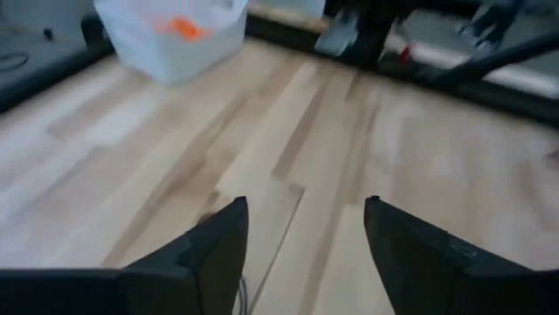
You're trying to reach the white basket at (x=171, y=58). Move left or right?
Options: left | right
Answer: left
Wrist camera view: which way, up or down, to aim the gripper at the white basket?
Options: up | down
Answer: up
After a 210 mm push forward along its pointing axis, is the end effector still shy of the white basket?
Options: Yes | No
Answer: Yes
